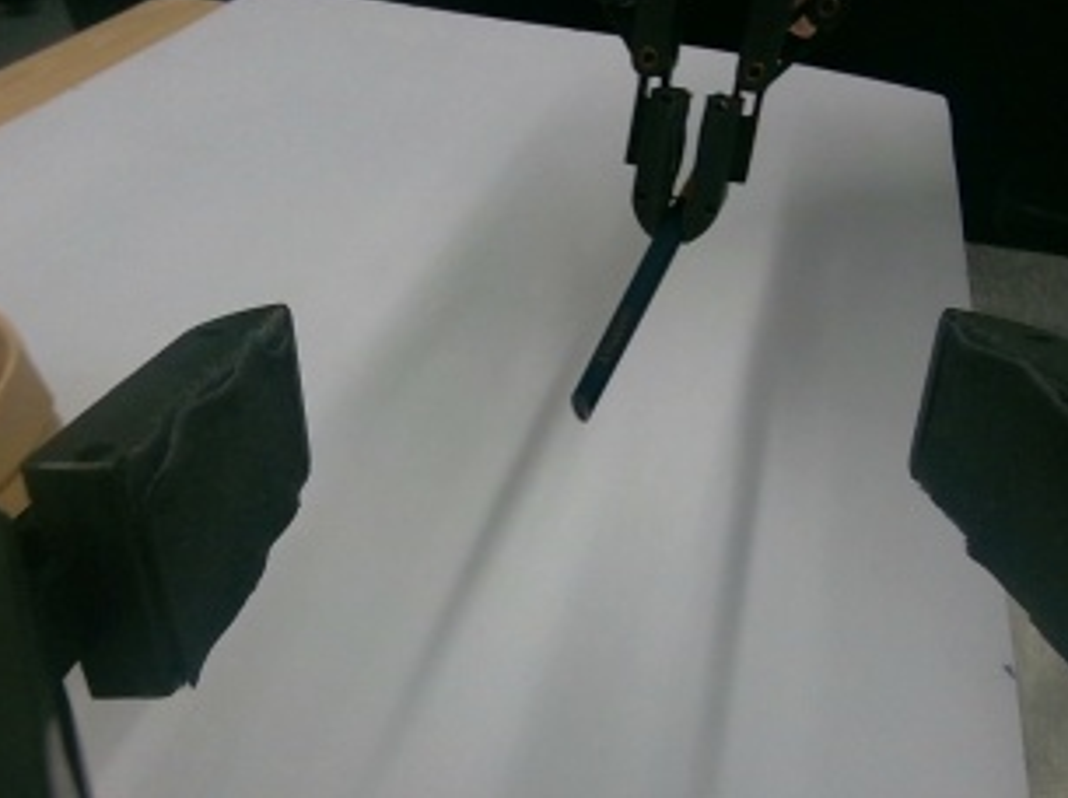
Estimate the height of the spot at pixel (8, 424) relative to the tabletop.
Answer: It's 2.7 inches up.
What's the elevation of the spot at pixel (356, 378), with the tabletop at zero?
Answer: Its height is 0.0 inches.
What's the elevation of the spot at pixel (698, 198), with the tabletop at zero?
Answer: Its height is 3.6 inches.
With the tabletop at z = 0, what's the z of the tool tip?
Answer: The tips are 4.9 inches up.
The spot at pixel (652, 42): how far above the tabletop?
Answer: It's 5.0 inches up.
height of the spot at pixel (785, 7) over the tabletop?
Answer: It's 5.5 inches up.
